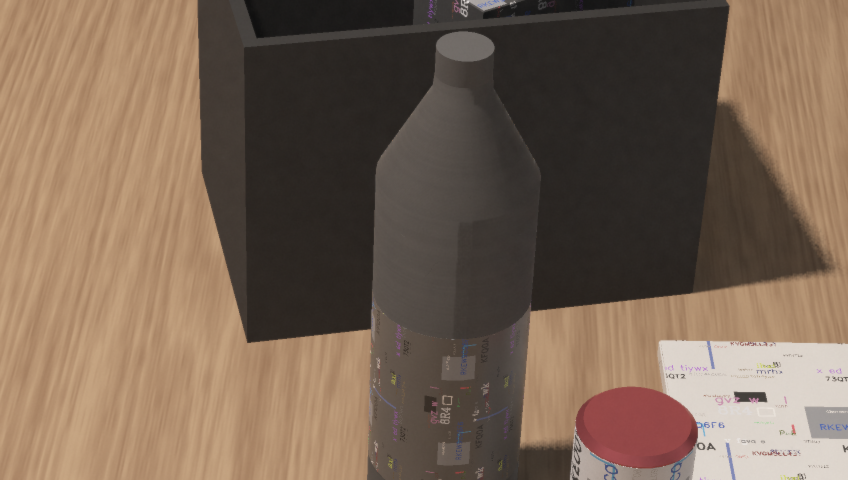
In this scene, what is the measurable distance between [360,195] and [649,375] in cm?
21.8

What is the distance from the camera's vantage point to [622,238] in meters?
1.50

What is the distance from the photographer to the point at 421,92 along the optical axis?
4.576 feet

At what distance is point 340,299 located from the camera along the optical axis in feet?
4.83

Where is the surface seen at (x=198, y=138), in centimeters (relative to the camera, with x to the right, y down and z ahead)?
(-16.3, -7.3, 166.8)

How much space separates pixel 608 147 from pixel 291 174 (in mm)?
202

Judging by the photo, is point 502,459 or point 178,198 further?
point 178,198

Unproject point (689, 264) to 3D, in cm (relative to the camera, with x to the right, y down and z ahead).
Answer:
(17.5, 1.6, 152.2)

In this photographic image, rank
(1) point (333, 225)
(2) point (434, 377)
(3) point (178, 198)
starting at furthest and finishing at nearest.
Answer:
(3) point (178, 198), (1) point (333, 225), (2) point (434, 377)

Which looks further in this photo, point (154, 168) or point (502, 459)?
point (154, 168)

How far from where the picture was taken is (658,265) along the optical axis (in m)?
1.52

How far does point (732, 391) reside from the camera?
143.6 centimetres

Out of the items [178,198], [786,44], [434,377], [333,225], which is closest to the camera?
[434,377]

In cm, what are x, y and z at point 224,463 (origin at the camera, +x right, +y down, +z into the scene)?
(-12.0, 13.4, 138.1)

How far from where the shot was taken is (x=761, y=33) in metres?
1.82

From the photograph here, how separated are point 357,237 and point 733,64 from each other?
455 mm

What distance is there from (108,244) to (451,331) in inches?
15.75

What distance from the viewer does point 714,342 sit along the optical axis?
1476 millimetres

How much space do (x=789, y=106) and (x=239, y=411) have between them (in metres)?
0.54

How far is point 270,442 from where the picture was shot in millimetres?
1398

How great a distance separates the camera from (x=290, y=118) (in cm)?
138.5

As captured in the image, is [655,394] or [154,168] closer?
[655,394]

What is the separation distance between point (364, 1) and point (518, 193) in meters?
0.41
